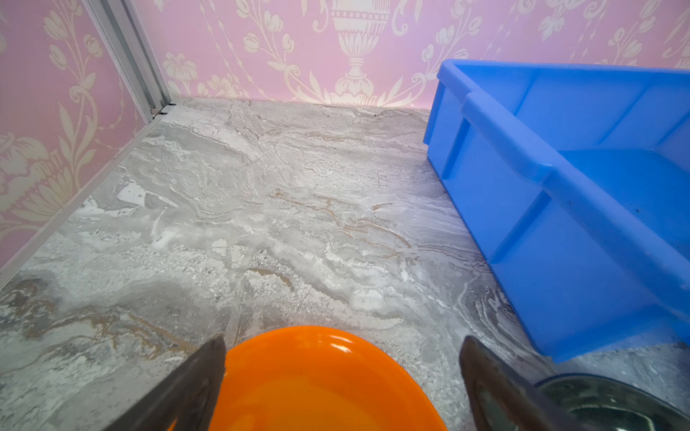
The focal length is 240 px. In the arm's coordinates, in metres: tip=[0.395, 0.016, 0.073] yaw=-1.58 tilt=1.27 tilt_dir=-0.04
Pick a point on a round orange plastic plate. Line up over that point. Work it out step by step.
Round orange plastic plate: at (317, 384)
Where the gripper would land: (334, 383)
Gap right in the picture ≈ -0.010 m
Gap up in the picture ≈ 0.000 m
Picture right, in the arm's axes = (cos(yaw), sin(yaw)) = (cos(-1.58), sin(-1.58)) = (-0.009, -1.000)
Picture up, in the arm's axes = (-sin(yaw), cos(yaw)) = (1.000, -0.009)
Move = gap right * picture right + gap up * picture up = -0.010 * (-0.009, -1.000) + 0.000 * (1.000, -0.009) = (0.000, 0.010) m
Target = tip + move = (0.395, 0.016) + (0.000, 0.010) = (0.395, 0.026) m
Length of the move = sqrt(0.000^2 + 0.010^2) = 0.010 m
Lined up already (within 0.02 m)? 0.010 < 0.02, so yes
